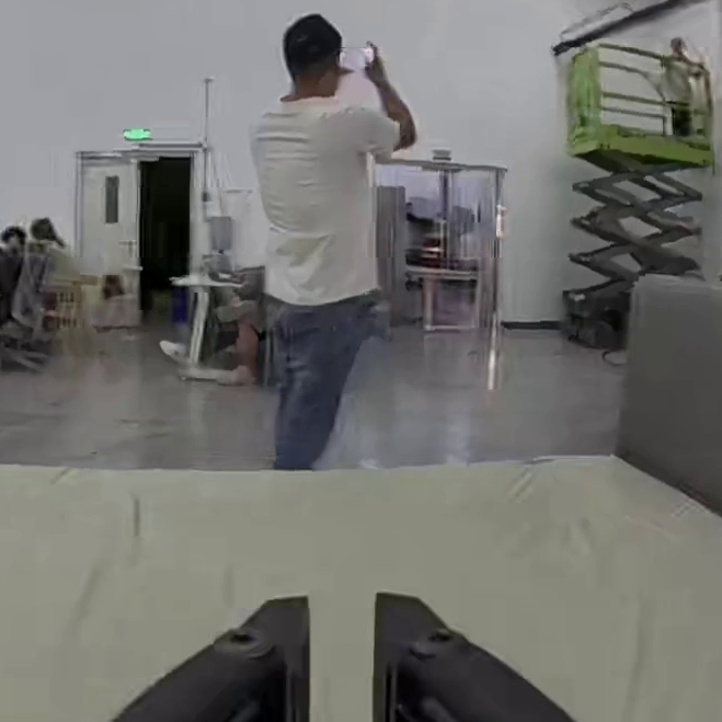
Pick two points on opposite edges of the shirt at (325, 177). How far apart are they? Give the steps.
Physical size ≈ 60.5 cm
Endpoints: (325, 99), (325, 304)
Size in pixels = 304 - 99 = 205 px
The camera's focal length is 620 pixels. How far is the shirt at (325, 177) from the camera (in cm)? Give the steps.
Depth = focal length * physical size / size in pixels = 620 * 60.5 / 205 = 183.0 cm
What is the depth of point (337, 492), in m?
1.380
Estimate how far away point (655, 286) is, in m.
1.450
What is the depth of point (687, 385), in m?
1.306
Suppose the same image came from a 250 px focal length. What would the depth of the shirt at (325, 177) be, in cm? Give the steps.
Depth = focal length * physical size / size in pixels = 250 * 60.5 / 205 = 73.8 cm
